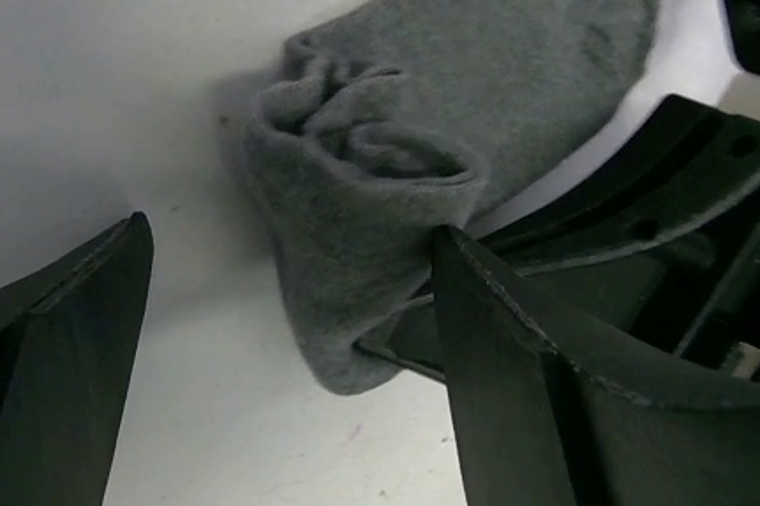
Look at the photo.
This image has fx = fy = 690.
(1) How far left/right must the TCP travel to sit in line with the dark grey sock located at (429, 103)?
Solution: From here, 3.6 centimeters right.
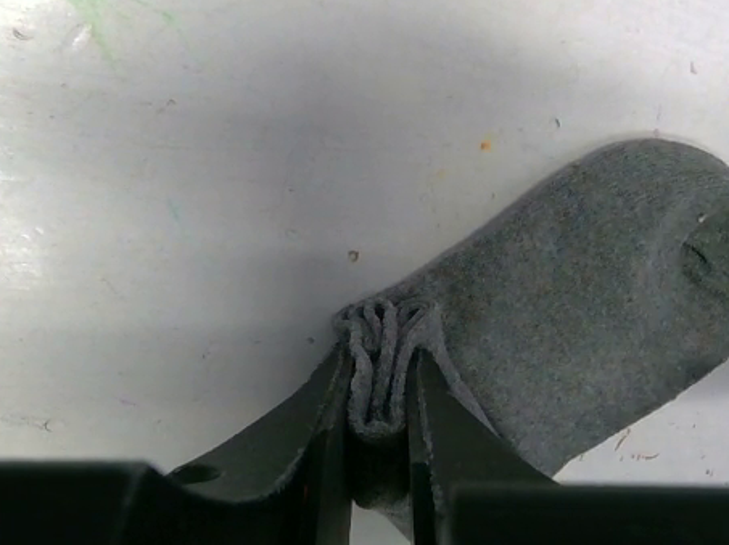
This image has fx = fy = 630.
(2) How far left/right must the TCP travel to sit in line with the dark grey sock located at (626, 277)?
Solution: From here, 6.9 centimeters right.
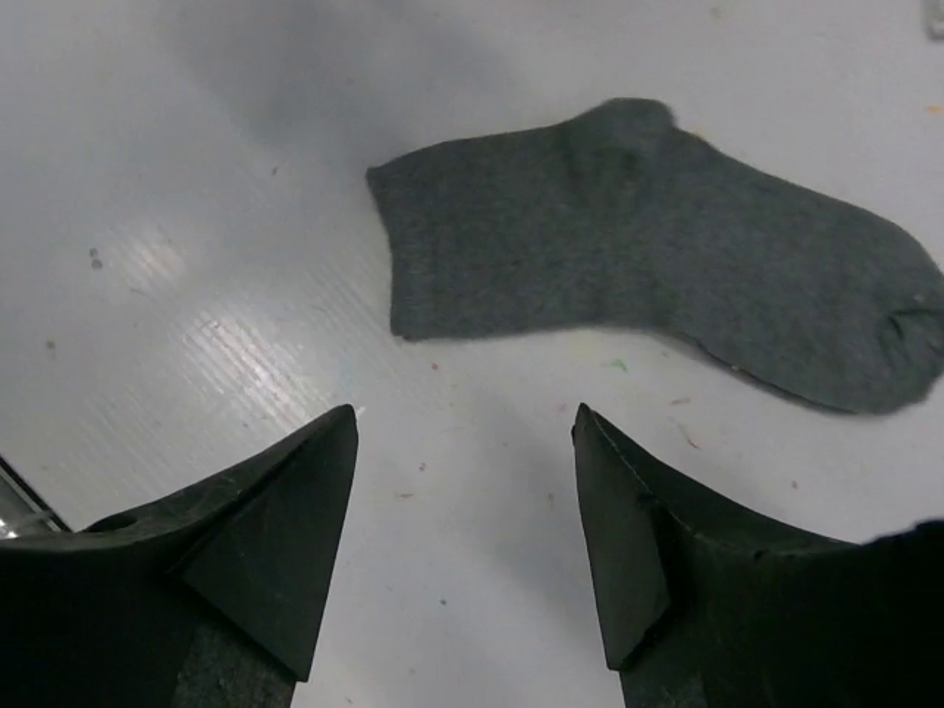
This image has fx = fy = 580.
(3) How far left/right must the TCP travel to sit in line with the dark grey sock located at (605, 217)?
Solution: From here, 5.7 centimeters right.
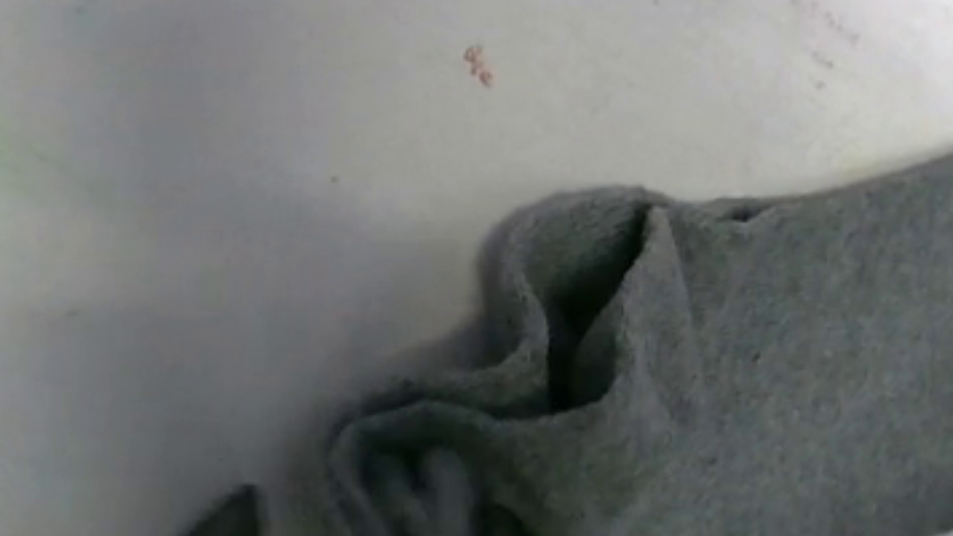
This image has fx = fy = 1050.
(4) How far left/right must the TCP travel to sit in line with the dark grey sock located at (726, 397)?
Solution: From here, 6.0 centimeters right.
